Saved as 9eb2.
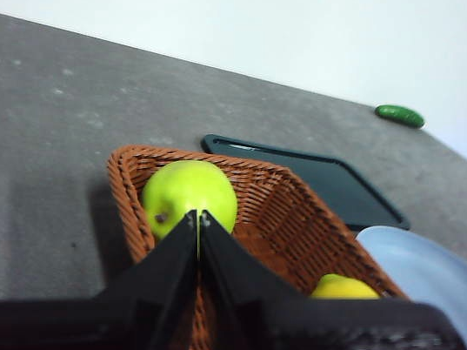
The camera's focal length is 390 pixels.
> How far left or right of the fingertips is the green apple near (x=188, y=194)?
Roughly 0.7 cm left.
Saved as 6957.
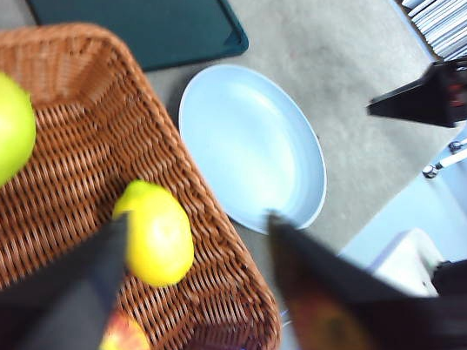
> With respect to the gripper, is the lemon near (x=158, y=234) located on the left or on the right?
Left for the lemon near (x=158, y=234).
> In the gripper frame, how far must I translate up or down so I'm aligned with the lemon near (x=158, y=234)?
That's 8.4 cm down, gripper frame.
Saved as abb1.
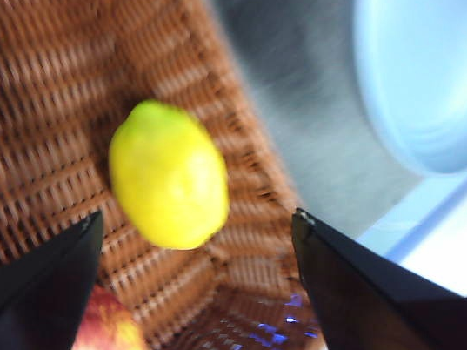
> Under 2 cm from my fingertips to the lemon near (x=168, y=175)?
Nope
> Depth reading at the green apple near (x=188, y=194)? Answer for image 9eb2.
Approximately 26.4 cm.
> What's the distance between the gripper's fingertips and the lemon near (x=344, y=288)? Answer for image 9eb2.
Something like 17.3 cm.
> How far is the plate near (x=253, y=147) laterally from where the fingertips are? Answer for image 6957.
6.4 cm right, roughly.
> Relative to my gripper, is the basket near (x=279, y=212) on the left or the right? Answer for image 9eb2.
Right for the basket near (x=279, y=212).
